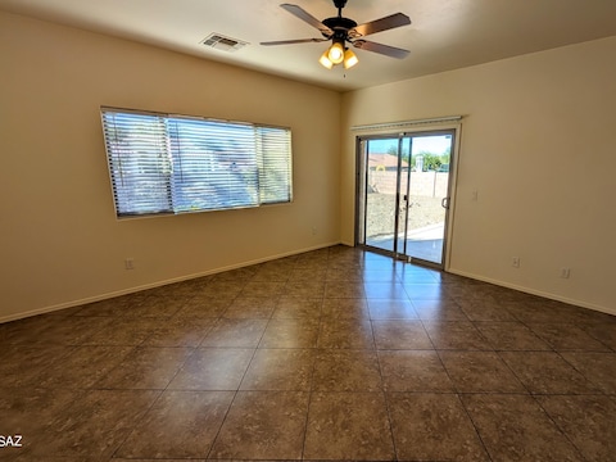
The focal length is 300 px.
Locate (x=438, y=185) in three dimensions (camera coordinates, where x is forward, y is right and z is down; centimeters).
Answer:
(413, 189, -66)

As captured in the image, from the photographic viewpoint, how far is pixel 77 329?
300cm

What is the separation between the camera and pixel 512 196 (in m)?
3.36

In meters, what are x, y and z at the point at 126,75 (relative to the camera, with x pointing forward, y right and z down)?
(3.39, -1.88, -1.65)

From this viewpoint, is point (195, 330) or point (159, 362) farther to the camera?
point (195, 330)

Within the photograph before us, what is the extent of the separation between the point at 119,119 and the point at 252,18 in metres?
1.79

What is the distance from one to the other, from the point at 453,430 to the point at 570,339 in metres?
1.66

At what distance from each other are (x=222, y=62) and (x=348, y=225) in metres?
3.20

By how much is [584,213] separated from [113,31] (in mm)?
5068

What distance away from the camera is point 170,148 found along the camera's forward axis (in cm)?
371

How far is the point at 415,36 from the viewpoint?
2.75m

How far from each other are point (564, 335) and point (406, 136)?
10.3ft

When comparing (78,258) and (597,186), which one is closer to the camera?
(597,186)

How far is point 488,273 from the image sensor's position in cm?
370

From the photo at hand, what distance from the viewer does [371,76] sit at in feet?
13.5

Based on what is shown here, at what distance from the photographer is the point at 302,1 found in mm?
2319

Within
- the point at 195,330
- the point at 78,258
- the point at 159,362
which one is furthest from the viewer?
the point at 78,258

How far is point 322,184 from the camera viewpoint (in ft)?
17.3

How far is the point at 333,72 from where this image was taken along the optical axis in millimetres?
4053

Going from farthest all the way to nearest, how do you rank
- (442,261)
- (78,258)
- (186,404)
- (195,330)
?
(442,261)
(78,258)
(195,330)
(186,404)

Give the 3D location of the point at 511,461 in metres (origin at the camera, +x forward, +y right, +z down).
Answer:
(1.44, 1.05, 1.19)

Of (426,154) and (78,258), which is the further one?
(426,154)

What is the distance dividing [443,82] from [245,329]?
12.6ft
